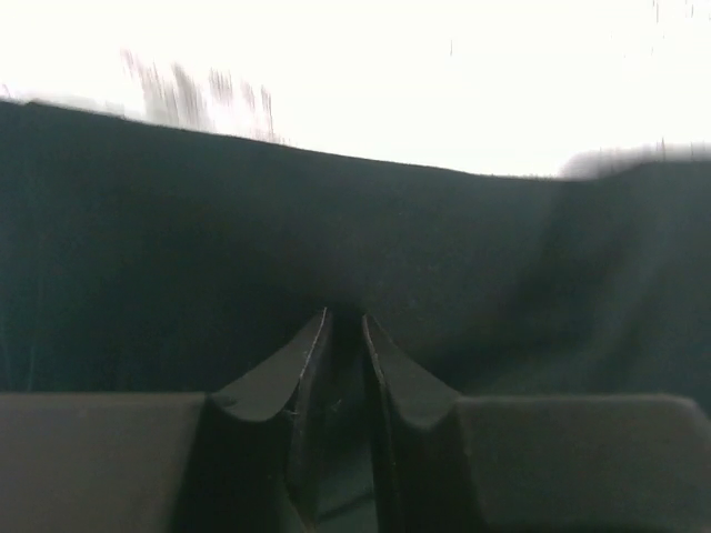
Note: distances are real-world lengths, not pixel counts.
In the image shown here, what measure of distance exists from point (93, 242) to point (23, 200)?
2.2cm

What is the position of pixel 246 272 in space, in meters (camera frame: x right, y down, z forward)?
(-0.033, 0.001, 0.142)

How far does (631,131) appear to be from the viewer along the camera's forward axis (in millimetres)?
158

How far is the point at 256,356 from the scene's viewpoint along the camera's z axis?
14.6 cm

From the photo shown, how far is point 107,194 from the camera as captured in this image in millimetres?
133

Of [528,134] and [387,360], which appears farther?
[528,134]

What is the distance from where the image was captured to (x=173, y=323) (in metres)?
0.14

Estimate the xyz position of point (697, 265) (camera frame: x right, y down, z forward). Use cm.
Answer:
(13.0, -0.2, 16.0)

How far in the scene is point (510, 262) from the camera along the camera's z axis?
15.5 centimetres

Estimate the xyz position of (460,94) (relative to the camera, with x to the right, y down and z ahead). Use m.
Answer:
(0.037, -0.057, 0.141)

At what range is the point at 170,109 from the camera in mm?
125

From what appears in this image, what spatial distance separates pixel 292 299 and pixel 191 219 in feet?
0.14

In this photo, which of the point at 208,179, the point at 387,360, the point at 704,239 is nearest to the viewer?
the point at 387,360

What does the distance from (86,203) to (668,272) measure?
0.668 ft

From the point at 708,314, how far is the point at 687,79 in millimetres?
88

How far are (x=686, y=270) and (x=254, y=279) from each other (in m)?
0.16

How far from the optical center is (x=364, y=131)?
0.14 m

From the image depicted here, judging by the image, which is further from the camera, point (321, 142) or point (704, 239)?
point (704, 239)

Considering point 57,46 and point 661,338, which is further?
point 661,338

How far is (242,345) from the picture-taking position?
0.476 ft

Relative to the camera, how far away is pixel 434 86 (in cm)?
13.9

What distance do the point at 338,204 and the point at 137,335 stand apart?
78 mm

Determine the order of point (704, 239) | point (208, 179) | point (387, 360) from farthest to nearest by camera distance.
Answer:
1. point (704, 239)
2. point (208, 179)
3. point (387, 360)
